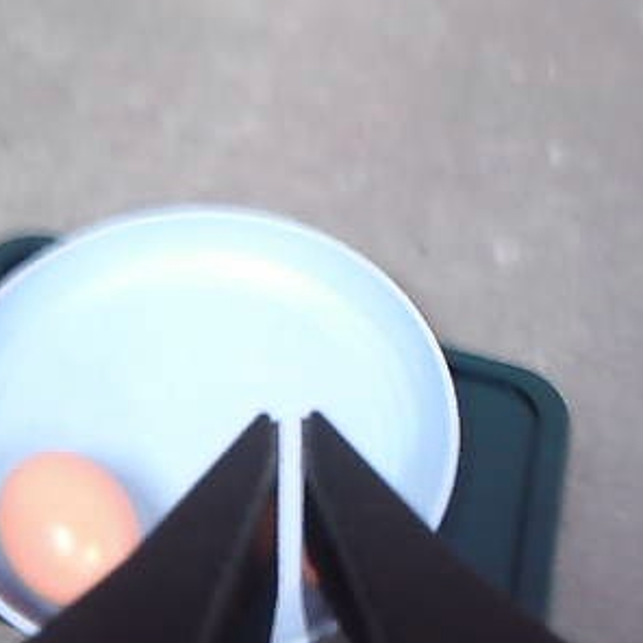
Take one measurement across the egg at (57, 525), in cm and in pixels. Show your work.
Real span: about 4.3 cm
Edges: (14, 569), (109, 474)
Span in the image = sqrt((109 - 14)^2 + (569 - 474)^2) = 134 px
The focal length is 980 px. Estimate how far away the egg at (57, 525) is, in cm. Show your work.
Distance = focal length * real span / span in the image = 980 * 4.3 / 134 = 31.4 cm
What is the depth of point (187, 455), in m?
0.386
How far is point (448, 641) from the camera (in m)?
0.073
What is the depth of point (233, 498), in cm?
9.7
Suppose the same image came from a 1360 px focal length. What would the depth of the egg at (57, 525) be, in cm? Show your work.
Distance = focal length * real span / span in the image = 1360 * 4.3 / 134 = 43.6 cm
